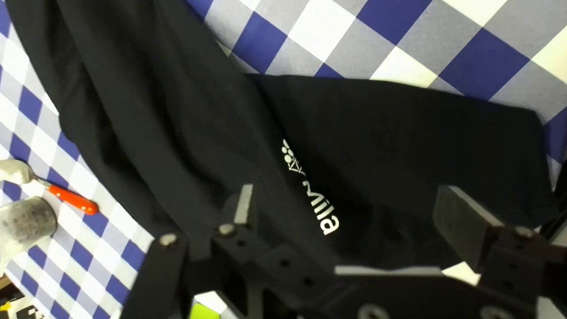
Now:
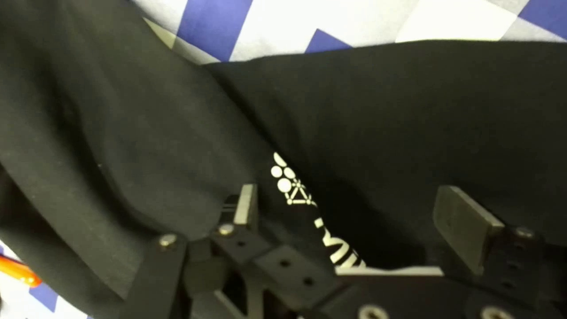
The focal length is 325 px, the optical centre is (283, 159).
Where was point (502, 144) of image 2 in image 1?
[420, 148]
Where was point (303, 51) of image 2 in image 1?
[313, 75]
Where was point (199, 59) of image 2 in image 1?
[245, 69]
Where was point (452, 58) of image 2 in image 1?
[399, 94]
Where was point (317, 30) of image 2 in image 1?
[323, 63]
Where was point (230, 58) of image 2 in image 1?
[266, 72]
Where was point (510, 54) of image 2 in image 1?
[431, 96]
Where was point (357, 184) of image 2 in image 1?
[336, 162]
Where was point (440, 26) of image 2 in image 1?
[396, 74]
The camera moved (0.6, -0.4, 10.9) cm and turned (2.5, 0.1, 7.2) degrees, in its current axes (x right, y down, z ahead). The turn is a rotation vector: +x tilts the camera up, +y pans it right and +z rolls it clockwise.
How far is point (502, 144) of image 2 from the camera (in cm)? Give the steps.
Match in image 1: (420, 148)
Lens distortion: small
Without the rotation = (420, 148) rotated by (-2.5, -0.1, -7.2) degrees = (418, 145)
Shift in x = 418 - 502 = -84 px
Pixels from centre = 418 - 283 = 135 px
Depth = (focal length * move right - pixels from centre * move ahead) / shift = (325 * 0.6 - 135 * 10.9) / (-84) = (195 - 1471.5) / (-84) = -1276.5 / (-84) = 15.2 cm
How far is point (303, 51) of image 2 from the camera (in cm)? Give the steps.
Match in image 1: (313, 75)
Lens distortion: small
Without the rotation = (313, 75) rotated by (-2.5, -0.1, -7.2) degrees = (302, 87)
Shift in y = 87 - 51 = 36 px
Pixels from centre = 87 - 159 = -72 px
Depth = (focal length * move down - pixels from centre * move ahead) / shift = (325 * (-0.4) - (-72) * 10.9) / 36 = (-130 - (-784.8)) / 36 = 654.8 / 36 = 18.2 cm
